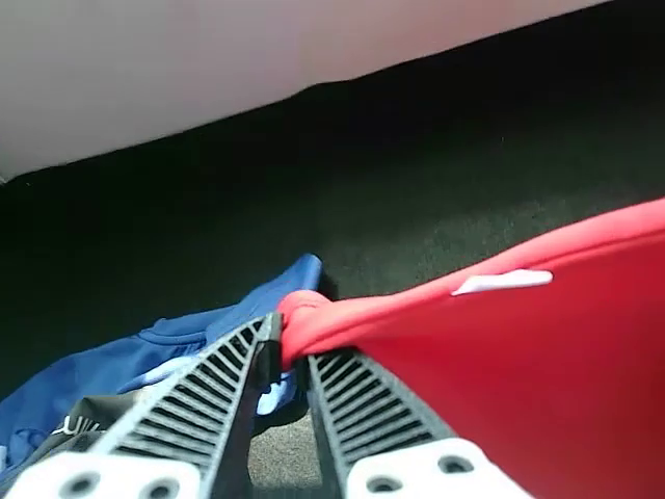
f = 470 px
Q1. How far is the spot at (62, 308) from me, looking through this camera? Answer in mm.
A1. ~466 mm.

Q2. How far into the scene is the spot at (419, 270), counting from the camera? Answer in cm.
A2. ~36.1 cm.

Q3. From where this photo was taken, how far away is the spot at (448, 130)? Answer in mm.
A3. ~414 mm.

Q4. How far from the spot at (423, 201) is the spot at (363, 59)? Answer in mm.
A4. ~152 mm.

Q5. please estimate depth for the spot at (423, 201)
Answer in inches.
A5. ~15.3 in.

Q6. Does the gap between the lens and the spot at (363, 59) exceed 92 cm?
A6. No.

